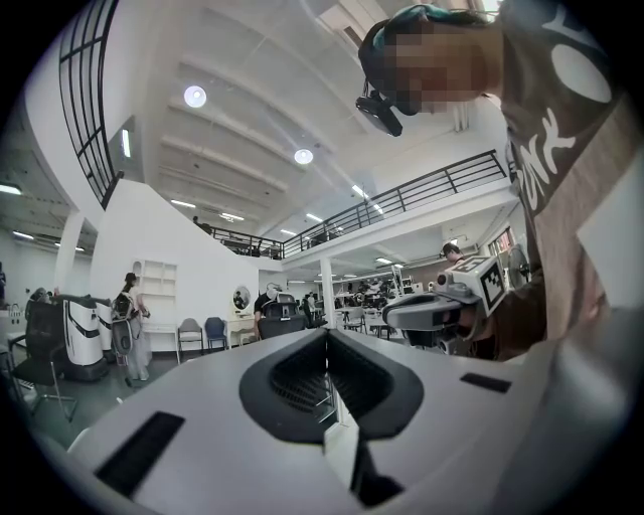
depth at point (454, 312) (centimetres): 16.8
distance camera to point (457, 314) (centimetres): 16.9
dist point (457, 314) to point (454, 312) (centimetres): 0.9
